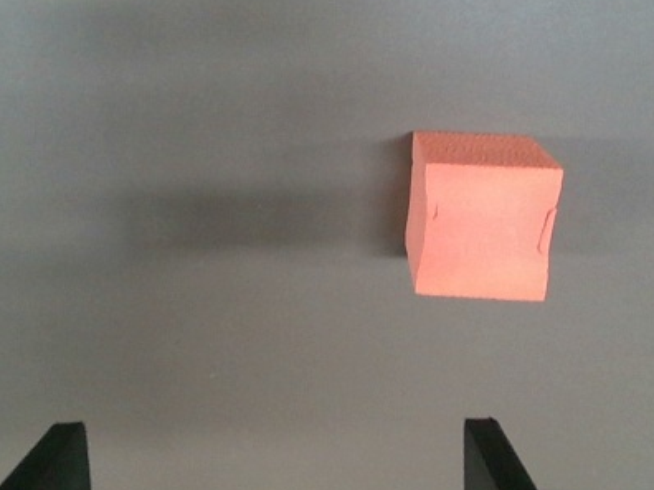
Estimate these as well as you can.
- gap fingertips the orange block @ column 483, row 213 (m): 0.157
